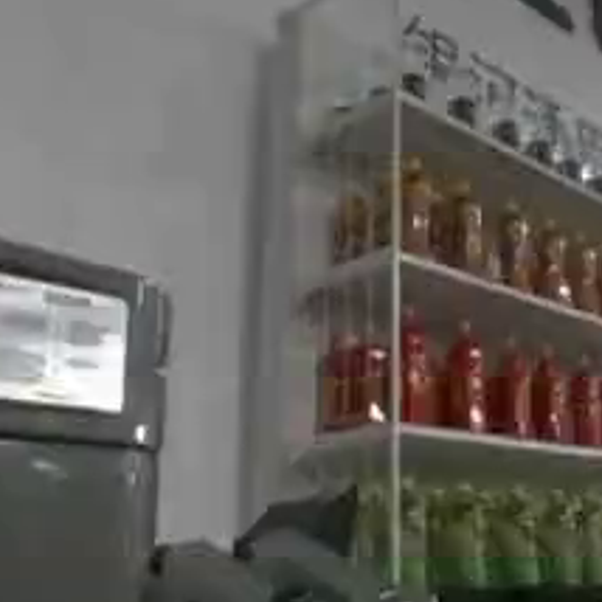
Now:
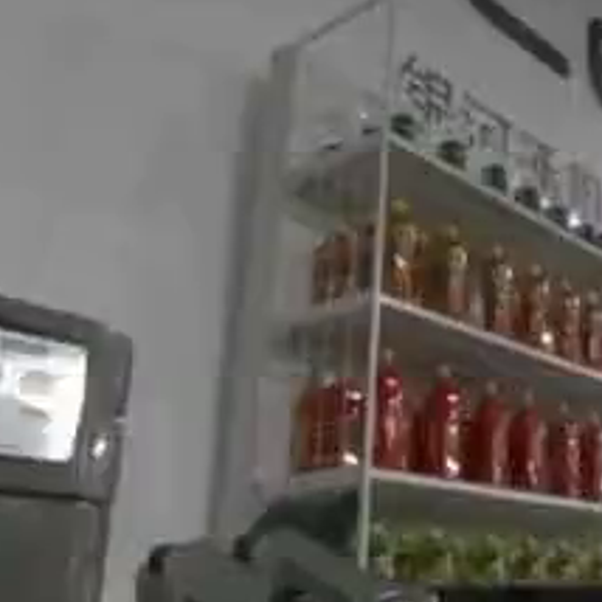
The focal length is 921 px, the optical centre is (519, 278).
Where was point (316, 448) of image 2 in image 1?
[343, 406]
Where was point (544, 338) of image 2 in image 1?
[561, 292]
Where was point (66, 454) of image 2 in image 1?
[114, 403]
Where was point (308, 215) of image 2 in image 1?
[323, 176]
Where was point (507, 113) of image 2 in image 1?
[513, 70]
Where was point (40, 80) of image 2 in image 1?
[50, 52]
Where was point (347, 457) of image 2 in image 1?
[374, 413]
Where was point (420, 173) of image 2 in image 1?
[432, 131]
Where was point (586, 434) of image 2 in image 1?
out of view
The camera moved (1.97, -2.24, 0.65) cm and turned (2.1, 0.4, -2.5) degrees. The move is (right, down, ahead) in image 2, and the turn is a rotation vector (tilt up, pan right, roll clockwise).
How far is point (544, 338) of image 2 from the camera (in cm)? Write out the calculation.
In image 1: (561, 292)
Lens distortion: small
With the camera's turn undone = (561, 292) rotated by (-2.1, -0.4, 2.5) degrees = (553, 327)
Shift in y = 327 − 338 = -11 px
Pixels from centre = 327 − 278 = 49 px
Depth = (focal length × move down − pixels from centre × move ahead) / shift = (921 × (-2.24) − 49 × 0.65) / (-11) = (-2063.04 − 31.85) / (-11) = -2094.89 / (-11) = 190.4 cm
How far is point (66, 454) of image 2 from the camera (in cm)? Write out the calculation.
In image 1: (114, 403)
Lens distortion: small
With the camera's turn undone = (114, 403) rotated by (-2.1, -0.4, 2.5) degrees = (98, 420)
Shift in y = 420 − 454 = -34 px
Pixels from centre = 420 − 278 = 142 px
Depth = (focal length × move down − pixels from centre × move ahead) / shift = (921 × (-2.24) − 142 × 0.65) / (-34) = (-2063.04 − 92.3) / (-34) = -2155.34 / (-34) = 63.4 cm
